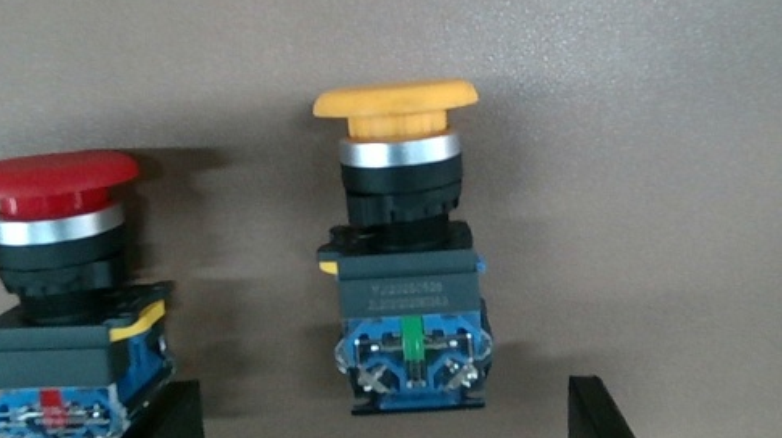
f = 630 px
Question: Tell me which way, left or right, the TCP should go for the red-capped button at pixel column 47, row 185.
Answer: left

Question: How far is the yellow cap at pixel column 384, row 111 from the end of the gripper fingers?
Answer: 75 millimeters

